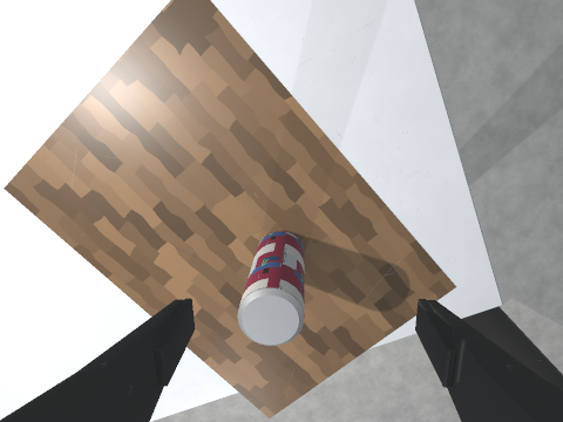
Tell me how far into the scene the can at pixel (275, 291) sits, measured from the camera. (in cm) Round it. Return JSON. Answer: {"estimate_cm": 28}
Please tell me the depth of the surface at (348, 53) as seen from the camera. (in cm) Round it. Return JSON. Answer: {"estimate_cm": 35}
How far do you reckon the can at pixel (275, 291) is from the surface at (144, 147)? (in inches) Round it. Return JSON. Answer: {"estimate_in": 9}
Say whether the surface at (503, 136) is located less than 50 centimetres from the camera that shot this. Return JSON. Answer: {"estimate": false}
